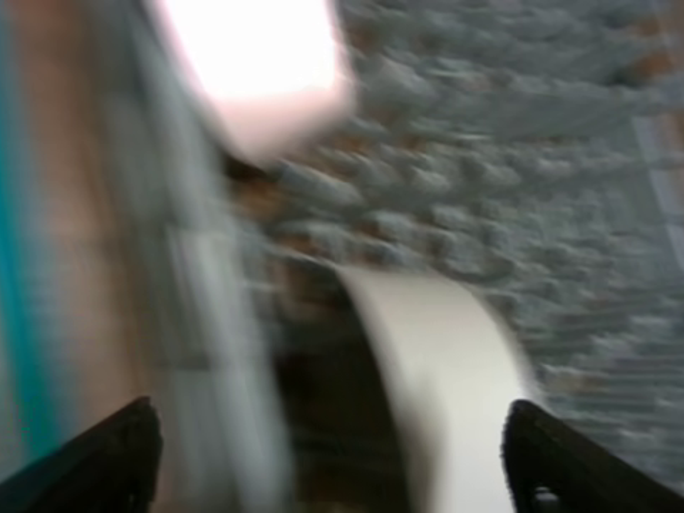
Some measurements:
Query: Estimate depth: the point at (372, 97). Use centimeters. No need to be exact.
Result: 30
Query: For this image, determine the depth of the point at (529, 157). Use centimeters. No need to be exact.
Result: 37
Query: The point at (557, 371) or the point at (277, 34), farther from camera?
Result: point at (557, 371)
